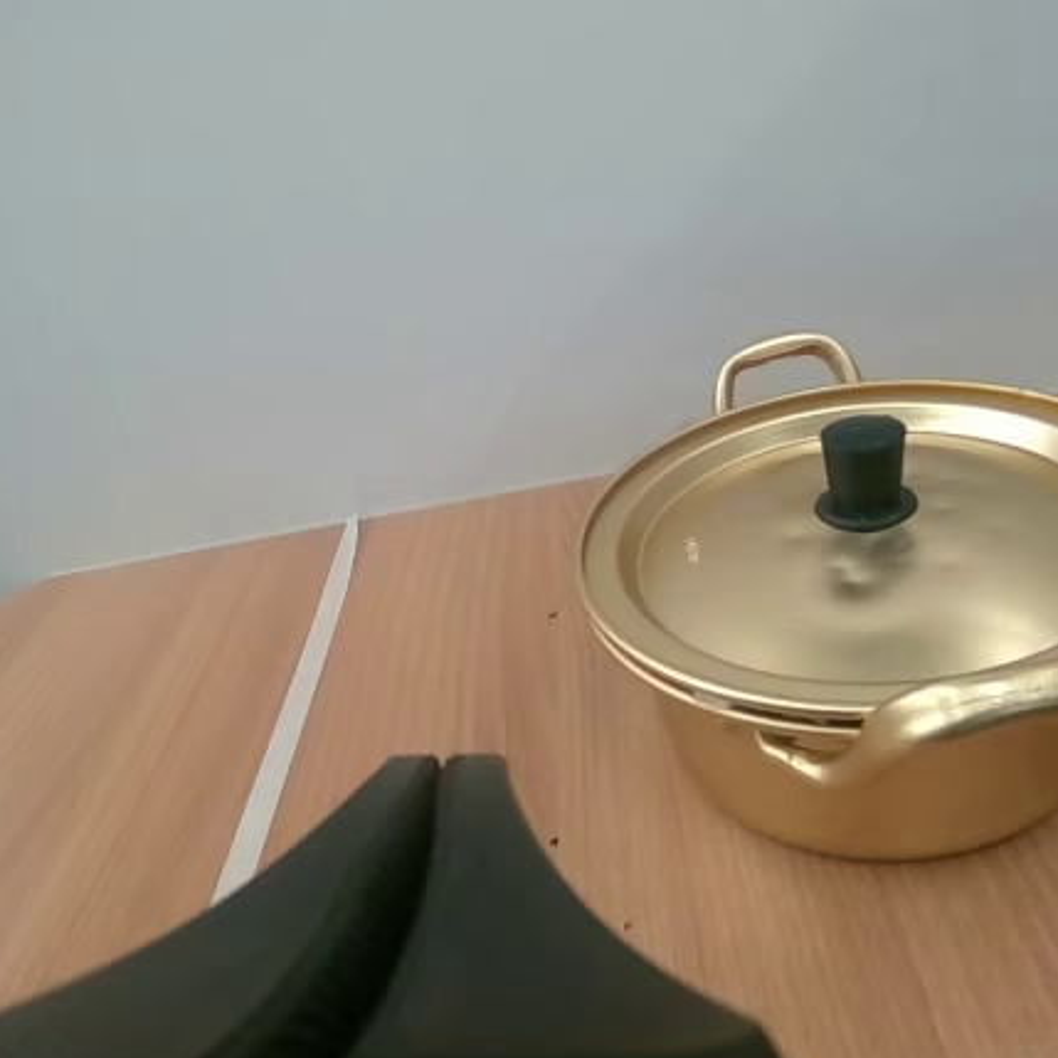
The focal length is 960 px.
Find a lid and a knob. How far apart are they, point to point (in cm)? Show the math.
Lid: at (965, 556), depth: about 24.8 cm
Knob: at (864, 472), depth: about 25.8 cm
Offset across the image: about 3.3 cm
Depth offset = 25.8 - 24.8 = 1.0 cm
Straight-line distance = sqrt(offset across the image^2 + depth offset^2) = sqrt(3.3^2 + 1.0^2) = 3.4 cm
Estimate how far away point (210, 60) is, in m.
0.388
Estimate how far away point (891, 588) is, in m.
0.245
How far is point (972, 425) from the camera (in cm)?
31.2
